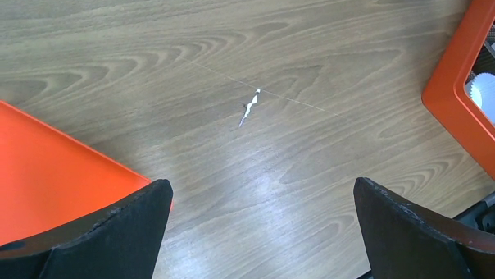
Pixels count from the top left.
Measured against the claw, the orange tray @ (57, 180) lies left.
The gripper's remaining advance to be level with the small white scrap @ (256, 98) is 18 cm.
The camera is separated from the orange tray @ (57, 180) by 27 cm.
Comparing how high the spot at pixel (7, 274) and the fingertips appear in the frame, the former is lower.
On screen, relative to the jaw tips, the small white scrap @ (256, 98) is higher.
